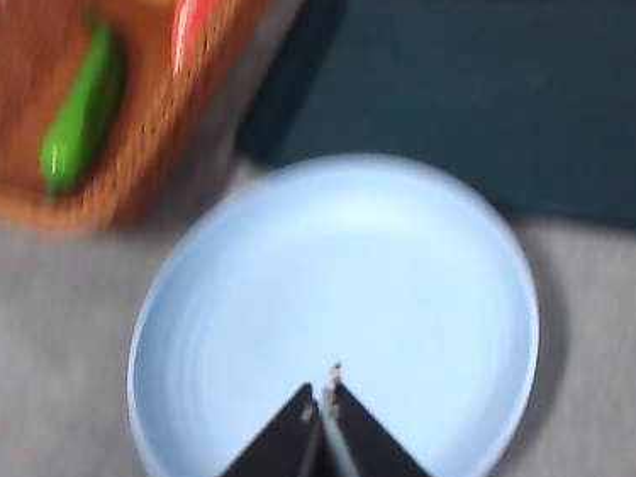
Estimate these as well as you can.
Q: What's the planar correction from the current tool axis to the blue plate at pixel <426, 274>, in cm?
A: right: 5.2 cm, down: 7.5 cm
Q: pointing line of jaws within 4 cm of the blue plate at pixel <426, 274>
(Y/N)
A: N
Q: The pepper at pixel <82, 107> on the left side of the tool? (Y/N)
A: Y
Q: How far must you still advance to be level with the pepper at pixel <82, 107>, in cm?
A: 36.2 cm
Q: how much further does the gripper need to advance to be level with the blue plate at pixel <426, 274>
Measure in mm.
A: 249 mm
